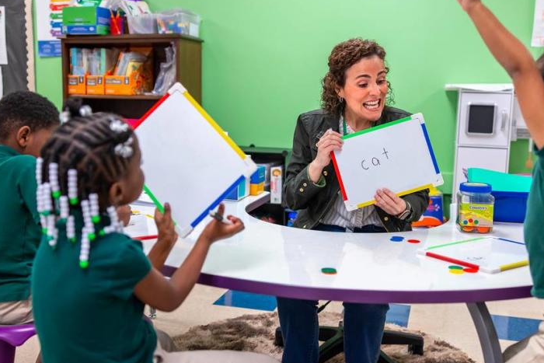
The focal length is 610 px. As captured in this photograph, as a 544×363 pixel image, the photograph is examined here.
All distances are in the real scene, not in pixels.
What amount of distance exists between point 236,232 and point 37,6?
3.61 meters

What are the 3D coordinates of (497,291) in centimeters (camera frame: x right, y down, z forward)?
(48, 23, 127)

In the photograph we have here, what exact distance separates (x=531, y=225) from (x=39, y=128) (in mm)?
1374

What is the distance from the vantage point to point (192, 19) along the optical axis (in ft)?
12.7

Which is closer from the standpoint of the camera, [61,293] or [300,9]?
[61,293]

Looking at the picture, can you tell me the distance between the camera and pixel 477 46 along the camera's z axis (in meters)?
3.53

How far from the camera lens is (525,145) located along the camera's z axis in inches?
139

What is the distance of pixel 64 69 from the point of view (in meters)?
3.96

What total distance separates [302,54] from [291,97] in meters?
0.28

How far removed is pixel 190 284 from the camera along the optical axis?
4.16ft

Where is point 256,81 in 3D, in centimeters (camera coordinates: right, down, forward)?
(-10, -65, 396)

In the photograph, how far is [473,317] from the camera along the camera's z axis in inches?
60.9

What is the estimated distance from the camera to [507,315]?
2880 millimetres

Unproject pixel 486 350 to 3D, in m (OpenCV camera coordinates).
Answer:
(0.54, 0.42, 1.51)

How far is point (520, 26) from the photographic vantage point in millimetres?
3462

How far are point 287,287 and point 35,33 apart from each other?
3766 millimetres

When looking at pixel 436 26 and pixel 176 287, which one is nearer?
pixel 176 287

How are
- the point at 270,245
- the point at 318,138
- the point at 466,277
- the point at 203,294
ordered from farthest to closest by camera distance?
the point at 203,294, the point at 318,138, the point at 270,245, the point at 466,277

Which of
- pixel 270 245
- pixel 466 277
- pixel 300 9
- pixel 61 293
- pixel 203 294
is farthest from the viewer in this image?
pixel 300 9

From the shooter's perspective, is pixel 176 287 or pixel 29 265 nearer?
pixel 176 287

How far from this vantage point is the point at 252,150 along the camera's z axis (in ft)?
12.3

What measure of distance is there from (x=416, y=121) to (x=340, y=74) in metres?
0.36

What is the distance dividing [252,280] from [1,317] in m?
0.82
